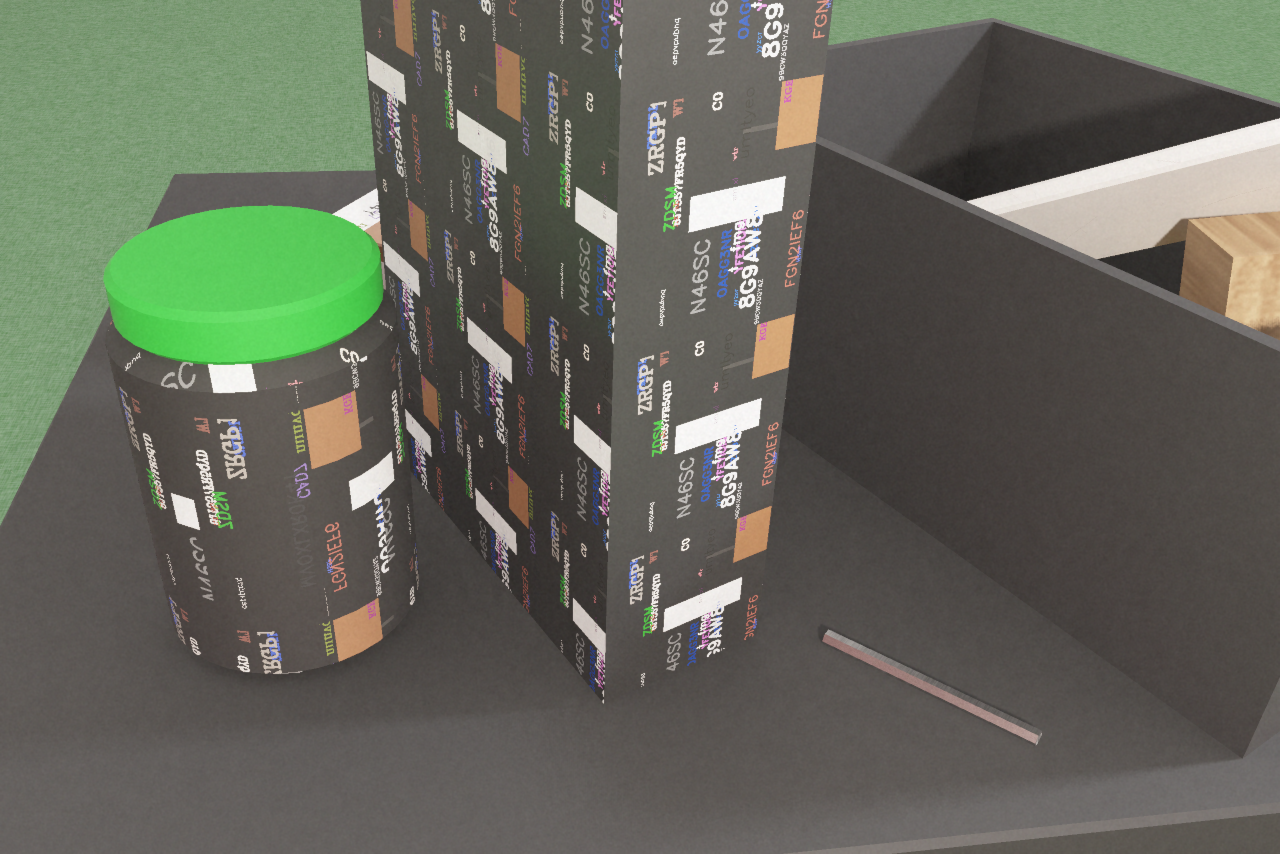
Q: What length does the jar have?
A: 13.6 centimetres
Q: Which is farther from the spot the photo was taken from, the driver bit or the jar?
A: the driver bit
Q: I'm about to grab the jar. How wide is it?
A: 7.3 centimetres
